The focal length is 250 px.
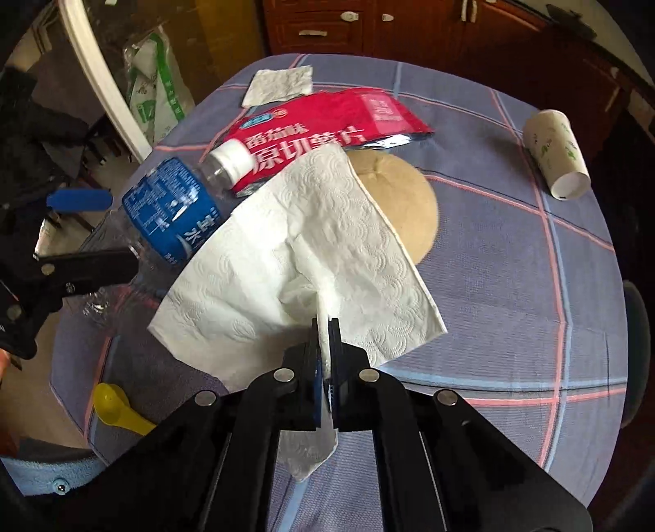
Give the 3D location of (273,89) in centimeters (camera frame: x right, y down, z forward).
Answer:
(-6.7, -22.9, 26.9)

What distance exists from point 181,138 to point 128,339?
0.772 feet

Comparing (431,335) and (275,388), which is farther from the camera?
(431,335)

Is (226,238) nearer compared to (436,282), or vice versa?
(226,238)

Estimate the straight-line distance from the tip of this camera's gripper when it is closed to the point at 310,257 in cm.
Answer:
4.1

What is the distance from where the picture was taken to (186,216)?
127 millimetres

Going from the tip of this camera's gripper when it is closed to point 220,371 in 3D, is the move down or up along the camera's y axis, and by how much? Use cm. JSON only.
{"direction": "down", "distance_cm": 2.3}

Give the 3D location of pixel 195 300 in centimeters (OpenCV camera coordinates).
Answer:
(-6.6, 1.9, 11.7)

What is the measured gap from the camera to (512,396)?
109 millimetres

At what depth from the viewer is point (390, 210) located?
5.28 inches

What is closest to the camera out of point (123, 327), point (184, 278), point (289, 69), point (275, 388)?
point (275, 388)

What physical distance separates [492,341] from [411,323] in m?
0.061

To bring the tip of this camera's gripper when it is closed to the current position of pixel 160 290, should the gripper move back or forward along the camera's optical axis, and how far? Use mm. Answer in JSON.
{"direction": "forward", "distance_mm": 26}

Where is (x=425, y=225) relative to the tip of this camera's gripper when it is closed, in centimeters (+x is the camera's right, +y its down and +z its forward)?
(6.0, -5.9, 1.3)

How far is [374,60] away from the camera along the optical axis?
0.316m

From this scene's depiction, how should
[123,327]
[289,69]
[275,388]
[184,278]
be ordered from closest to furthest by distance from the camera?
[275,388], [184,278], [123,327], [289,69]

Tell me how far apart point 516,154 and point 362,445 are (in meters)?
0.311

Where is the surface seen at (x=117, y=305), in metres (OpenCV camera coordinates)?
(-0.168, 0.034, 0.151)

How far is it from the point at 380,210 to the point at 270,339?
8.8 cm

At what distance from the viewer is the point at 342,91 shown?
0.730 feet

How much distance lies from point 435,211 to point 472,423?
130mm

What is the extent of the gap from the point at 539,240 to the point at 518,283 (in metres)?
0.056

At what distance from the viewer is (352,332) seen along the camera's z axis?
0.129 meters

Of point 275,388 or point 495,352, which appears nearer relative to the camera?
point 275,388

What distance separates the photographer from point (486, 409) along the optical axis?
10.9 centimetres

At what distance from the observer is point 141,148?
1.456 feet

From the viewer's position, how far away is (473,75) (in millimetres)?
705
